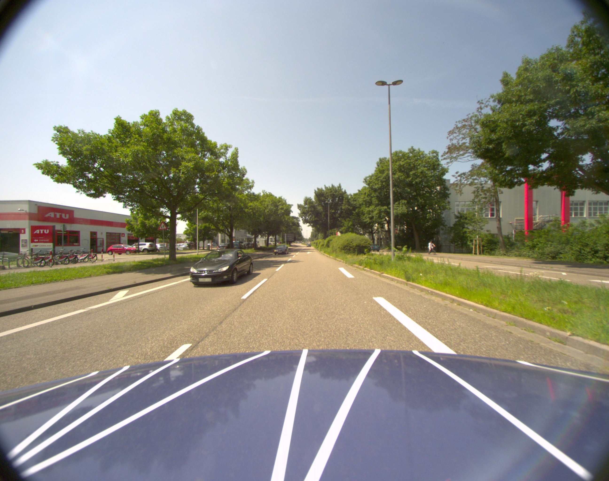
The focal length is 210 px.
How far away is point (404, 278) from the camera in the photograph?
784 centimetres

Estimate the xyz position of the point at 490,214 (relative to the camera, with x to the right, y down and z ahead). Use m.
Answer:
(34.73, -5.30, 40.17)

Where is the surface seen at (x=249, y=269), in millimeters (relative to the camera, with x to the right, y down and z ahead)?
(-2778, 1300, 10634)

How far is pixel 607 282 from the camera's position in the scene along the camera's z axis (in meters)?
9.00

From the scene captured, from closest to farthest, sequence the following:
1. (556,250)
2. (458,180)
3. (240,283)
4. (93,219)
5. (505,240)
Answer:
(240,283)
(556,250)
(458,180)
(505,240)
(93,219)

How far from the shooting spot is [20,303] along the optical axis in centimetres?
631

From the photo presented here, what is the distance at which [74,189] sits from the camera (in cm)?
1146

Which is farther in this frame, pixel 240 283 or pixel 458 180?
pixel 458 180

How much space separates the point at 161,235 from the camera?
30.9 m

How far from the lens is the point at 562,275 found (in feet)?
36.9

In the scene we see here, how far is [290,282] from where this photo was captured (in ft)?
29.5

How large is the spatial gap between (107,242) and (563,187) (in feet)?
186

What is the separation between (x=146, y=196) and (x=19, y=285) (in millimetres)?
7888

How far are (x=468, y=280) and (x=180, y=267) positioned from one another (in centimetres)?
1576

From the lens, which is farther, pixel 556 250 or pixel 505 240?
pixel 505 240

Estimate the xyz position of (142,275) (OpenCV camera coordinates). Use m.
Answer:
(-8.56, 1.70, 11.23)

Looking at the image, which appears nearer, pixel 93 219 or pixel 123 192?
pixel 123 192

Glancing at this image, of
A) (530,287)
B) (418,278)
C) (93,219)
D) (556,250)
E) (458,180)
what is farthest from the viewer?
(93,219)

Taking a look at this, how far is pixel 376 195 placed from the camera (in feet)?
106

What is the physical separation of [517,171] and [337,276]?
48.8ft

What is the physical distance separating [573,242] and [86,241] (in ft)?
203

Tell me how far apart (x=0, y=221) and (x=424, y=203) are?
185ft

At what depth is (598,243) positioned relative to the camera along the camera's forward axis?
18.5 metres
